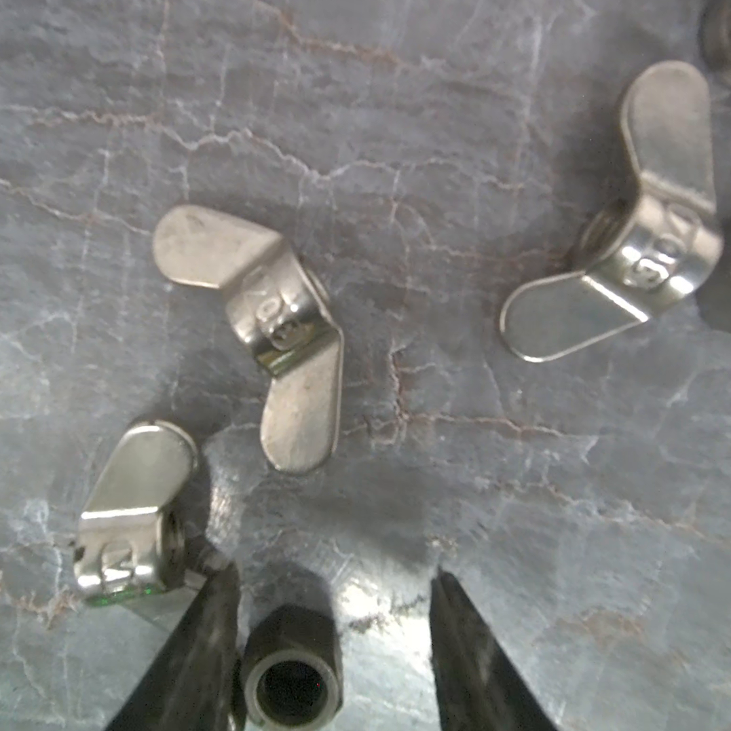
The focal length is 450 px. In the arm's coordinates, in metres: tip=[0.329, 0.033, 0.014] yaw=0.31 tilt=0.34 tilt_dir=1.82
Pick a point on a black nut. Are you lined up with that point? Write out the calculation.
Black nut: at (292, 684)
Spot straight below the gripper: (328, 562)
Error right in the picture ~ -0.009 m
Error up in the picture ~ -0.022 m
Picture right, in the arm's axes = (cos(yaw), sin(yaw)) = (cos(0.31), sin(0.31)) = (0.952, 0.305)
Picture up, in the arm's axes = (-sin(yaw), cos(yaw)) = (-0.305, 0.952)
Move = error right * picture right + error up * picture up = -0.009 * (0.952, 0.305) + (-0.022) * (-0.305, 0.952) = (-0.002, -0.024) m
Target = tip + move = (0.329, 0.033) + (-0.002, -0.024) = (0.327, 0.009) m
Distance to move = sqrt((-0.002)**2 + (-0.024)**2) = 0.024 m
Lined up (within 0.02 m)? 0.024 >= 0.02, so no
